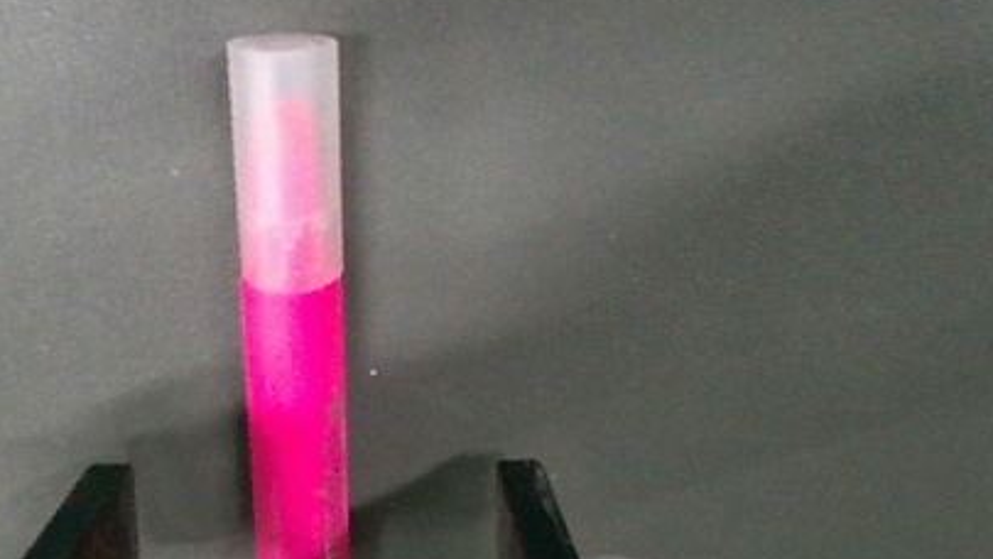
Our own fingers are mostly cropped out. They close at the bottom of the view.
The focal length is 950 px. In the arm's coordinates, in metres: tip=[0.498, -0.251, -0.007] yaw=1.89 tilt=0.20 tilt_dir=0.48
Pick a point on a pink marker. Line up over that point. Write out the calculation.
Pink marker: pixel (297, 425)
Where the gripper would land: (318, 548)
Offset right in the image ≈ -0.002 m
Offset up in the image ≈ 0.029 m
Image right, in the arm's axes = (cos(yaw), sin(yaw)) = (cos(1.89), sin(1.89)) = (-0.314, 0.949)
Image up, in the arm's axes = (-sin(yaw), cos(yaw)) = (-0.949, -0.314)
Move = offset right · image right + offset up · image up = -0.002 · (-0.314, 0.949) + 0.029 · (-0.949, -0.314) = (-0.027, -0.011) m
New position = tip + move = (0.498, -0.251) + (-0.027, -0.011) = (0.471, -0.262) m
Distance to move = √((-0.027)² + (-0.011)²) = 0.029 m
Lined up already (within 0.02 m)? 0.029 ≥ 0.02, so no
